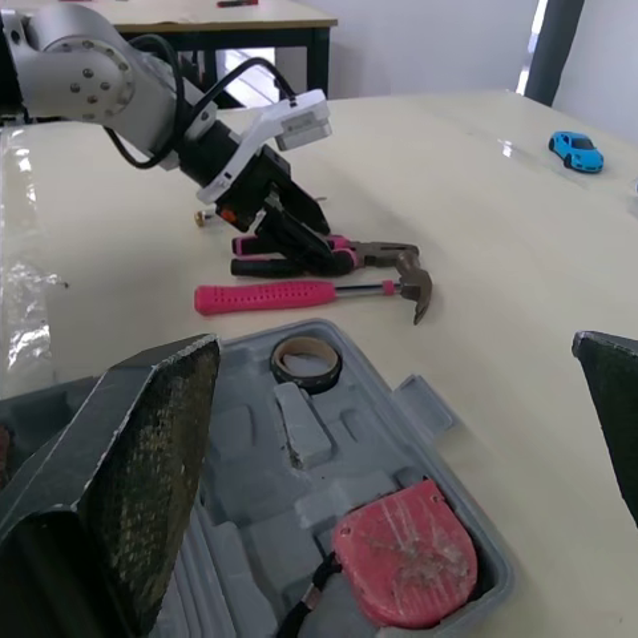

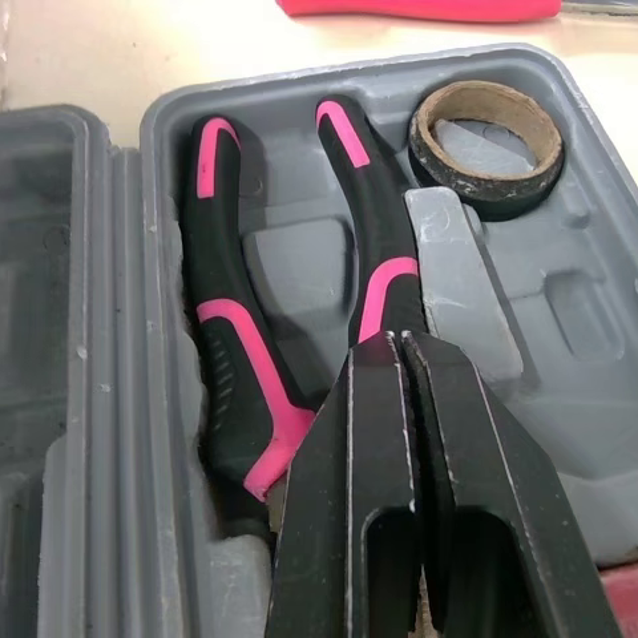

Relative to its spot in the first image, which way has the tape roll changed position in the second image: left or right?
right
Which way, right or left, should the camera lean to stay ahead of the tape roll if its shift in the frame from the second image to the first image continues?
left
